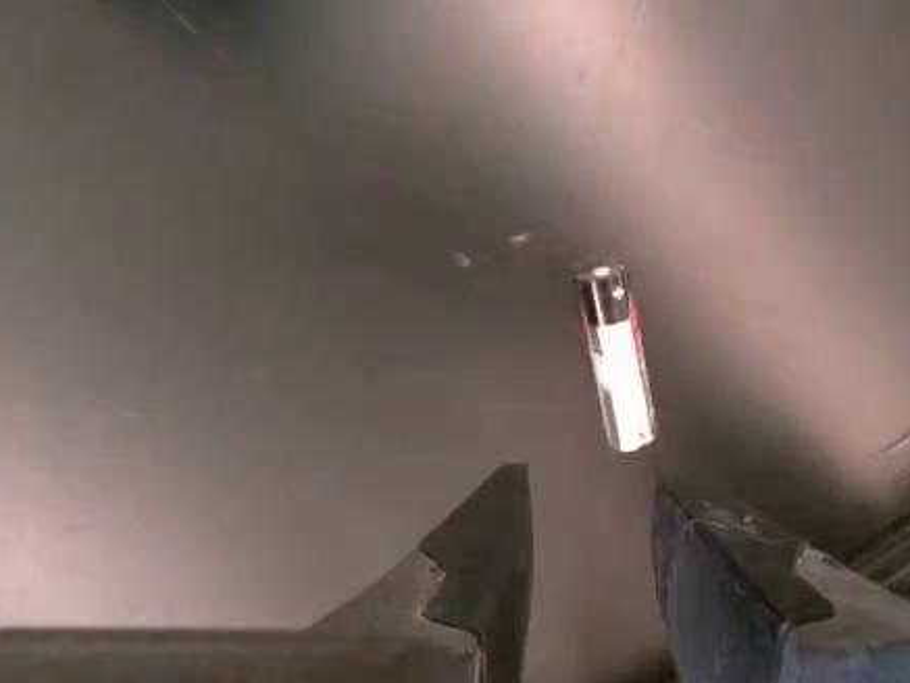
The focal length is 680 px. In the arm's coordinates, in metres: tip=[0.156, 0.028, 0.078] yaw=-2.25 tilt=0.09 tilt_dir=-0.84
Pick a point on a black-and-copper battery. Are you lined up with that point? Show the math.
Black-and-copper battery: pixel (602, 282)
Going straight down, the gripper lands at: (551, 363)
Offset right in the picture ≈ 0.014 m
Offset up in the picture ≈ 0.023 m
Picture right, in the arm's axes = (cos(yaw), sin(yaw)) = (cos(-2.25), sin(-2.25)) = (-0.628, -0.778)
Picture up, in the arm's axes = (-sin(yaw), cos(yaw)) = (0.778, -0.628)
Move = offset right × picture right + offset up × picture up = 0.014 × (-0.628, -0.778) + 0.023 × (0.778, -0.628) = (0.009, -0.025) m
Goal = tip + move = (0.156, 0.028) + (0.009, -0.025) = (0.165, 0.003) m
Distance to move = √(0.009² + (-0.025)²) = 0.027 m
Lined up (within 0.02 m)? 0.027 ≥ 0.02, so no
